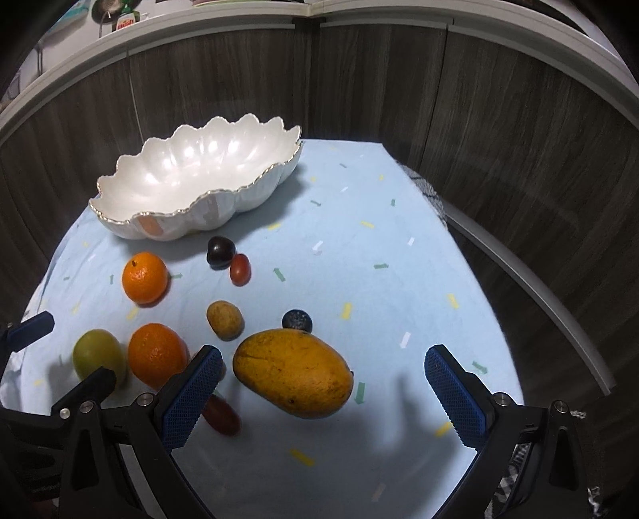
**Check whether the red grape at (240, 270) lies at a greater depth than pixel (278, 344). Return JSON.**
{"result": true}

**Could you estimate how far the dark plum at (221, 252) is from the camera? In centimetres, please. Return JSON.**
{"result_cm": 19.9}

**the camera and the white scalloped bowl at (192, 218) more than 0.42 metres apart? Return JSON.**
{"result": false}

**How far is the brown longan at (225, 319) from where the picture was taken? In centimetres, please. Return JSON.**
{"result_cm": 15.4}

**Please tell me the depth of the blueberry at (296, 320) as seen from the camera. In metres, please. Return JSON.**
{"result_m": 0.167}

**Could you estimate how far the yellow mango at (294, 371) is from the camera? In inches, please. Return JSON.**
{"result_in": 4.8}

